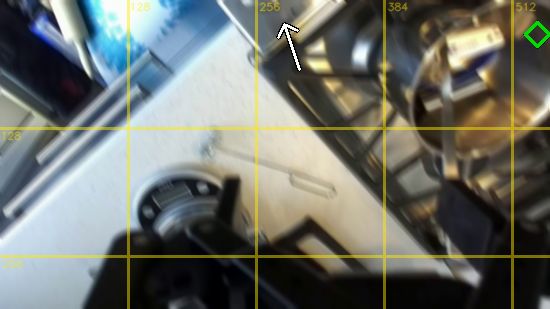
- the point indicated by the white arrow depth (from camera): 0.413 m
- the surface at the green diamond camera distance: 0.385 m
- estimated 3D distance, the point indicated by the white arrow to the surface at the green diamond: 0.264 m
